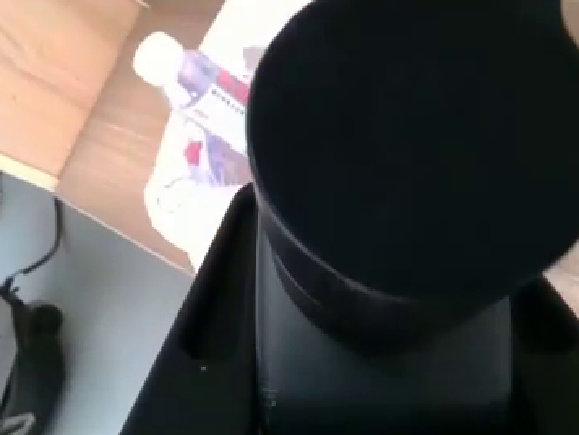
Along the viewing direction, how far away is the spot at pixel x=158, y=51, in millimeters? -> 413 millimeters
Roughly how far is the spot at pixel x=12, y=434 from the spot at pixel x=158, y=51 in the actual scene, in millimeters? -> 1783 millimeters
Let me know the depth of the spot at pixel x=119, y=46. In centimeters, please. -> 80.1 centimeters
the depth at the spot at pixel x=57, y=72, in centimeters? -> 75.7 centimeters
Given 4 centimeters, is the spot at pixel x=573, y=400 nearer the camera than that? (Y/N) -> N
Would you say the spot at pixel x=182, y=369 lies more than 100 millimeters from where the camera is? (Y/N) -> N
